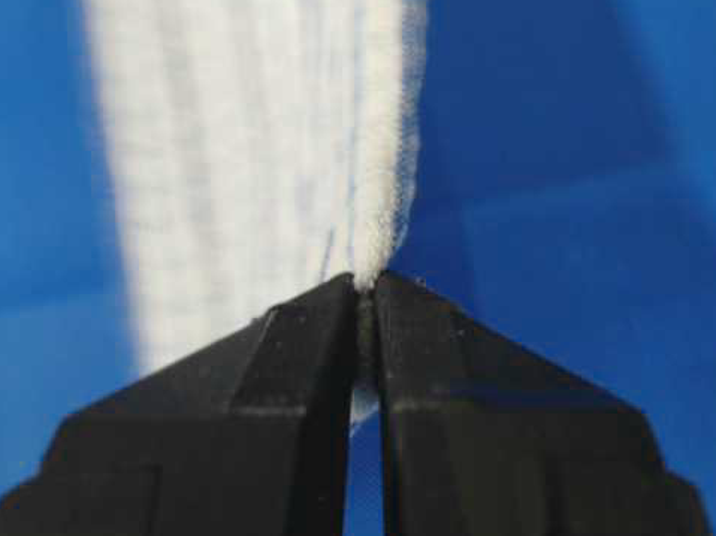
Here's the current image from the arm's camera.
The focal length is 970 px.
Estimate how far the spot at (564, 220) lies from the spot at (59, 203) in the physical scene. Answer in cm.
About 15 centimetres
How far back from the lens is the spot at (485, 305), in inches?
About 10 inches
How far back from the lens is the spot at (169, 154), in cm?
About 28 centimetres
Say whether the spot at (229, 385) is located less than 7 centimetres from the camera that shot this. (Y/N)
N
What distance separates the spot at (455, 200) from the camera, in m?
About 0.27 metres
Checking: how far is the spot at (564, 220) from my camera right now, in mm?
About 263 millimetres
